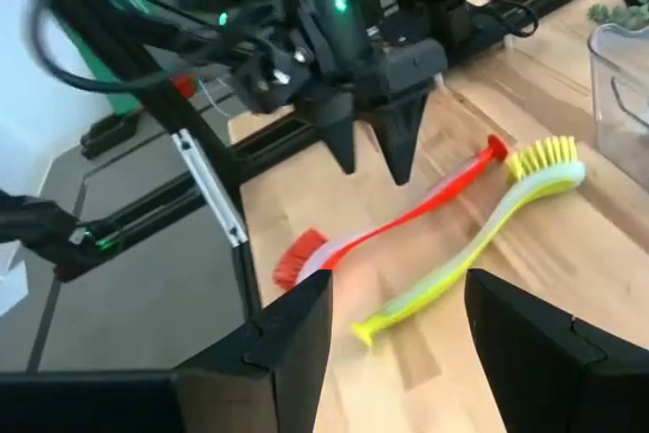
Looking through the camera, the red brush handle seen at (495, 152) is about 15.4 inches away.
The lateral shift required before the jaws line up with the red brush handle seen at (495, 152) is 4.6 inches to the right.
